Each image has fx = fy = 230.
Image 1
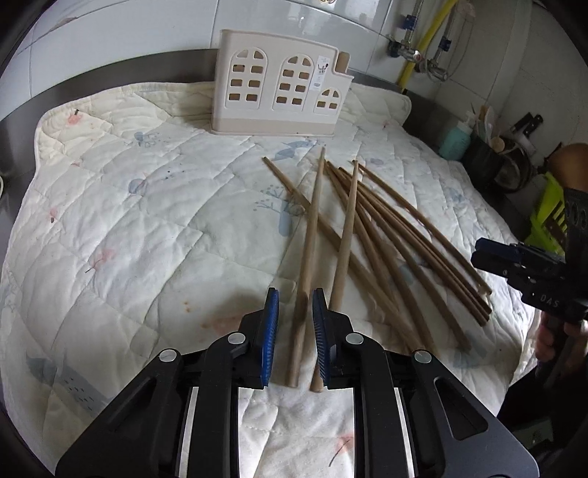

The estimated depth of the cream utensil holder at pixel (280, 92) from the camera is 246 millimeters.
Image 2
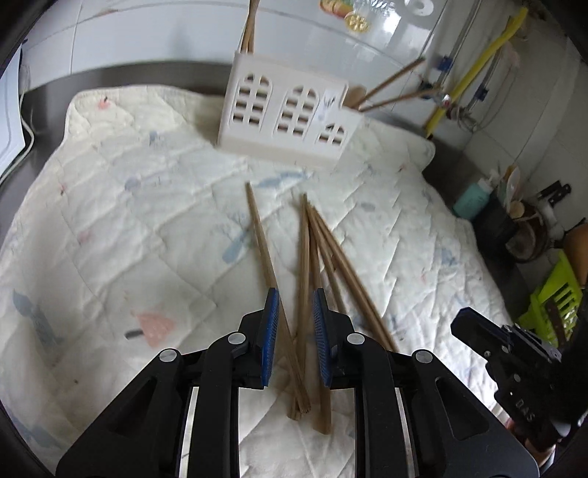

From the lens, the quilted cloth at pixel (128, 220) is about 171 millimeters away.
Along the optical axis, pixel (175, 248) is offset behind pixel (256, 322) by 80 millimeters.
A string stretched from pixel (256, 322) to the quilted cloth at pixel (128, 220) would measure 169 millimeters.
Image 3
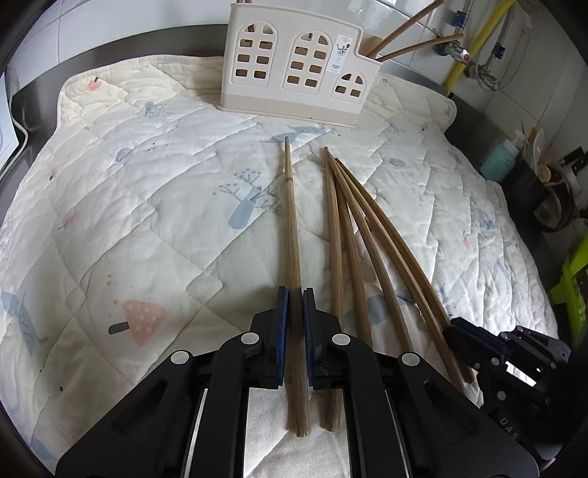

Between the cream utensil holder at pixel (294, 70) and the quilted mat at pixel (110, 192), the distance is 226 millimeters.
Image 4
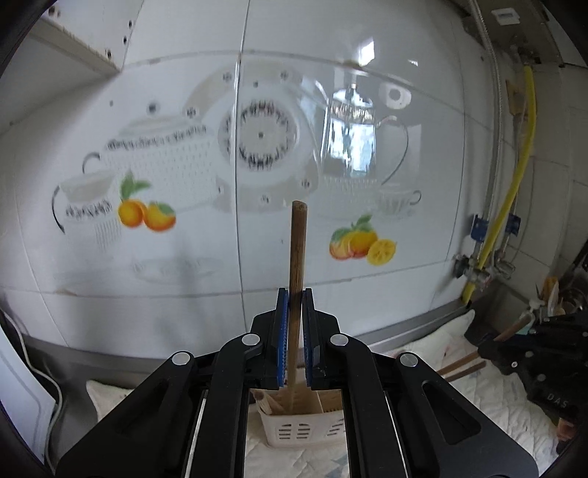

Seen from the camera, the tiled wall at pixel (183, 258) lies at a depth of 210 millimeters.
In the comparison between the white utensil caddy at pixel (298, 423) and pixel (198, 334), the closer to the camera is the white utensil caddy at pixel (298, 423).
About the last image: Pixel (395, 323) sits 344 millimeters from the camera.
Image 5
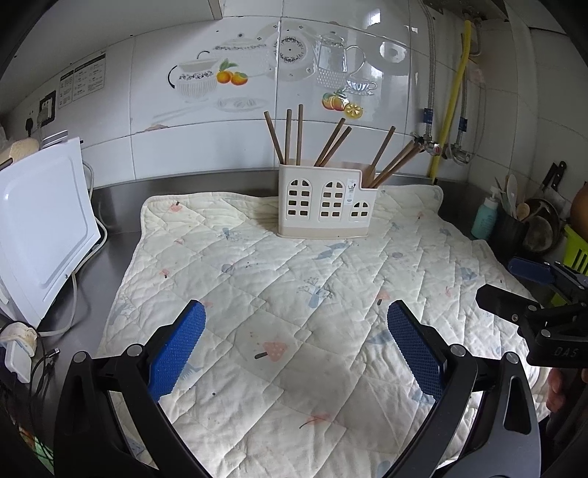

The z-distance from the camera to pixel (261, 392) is 182 millimeters.
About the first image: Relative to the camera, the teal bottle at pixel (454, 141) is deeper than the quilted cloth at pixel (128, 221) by 303 millimeters.
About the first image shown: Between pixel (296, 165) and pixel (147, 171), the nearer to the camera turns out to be pixel (147, 171).
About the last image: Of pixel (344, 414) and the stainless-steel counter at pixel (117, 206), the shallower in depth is pixel (344, 414).
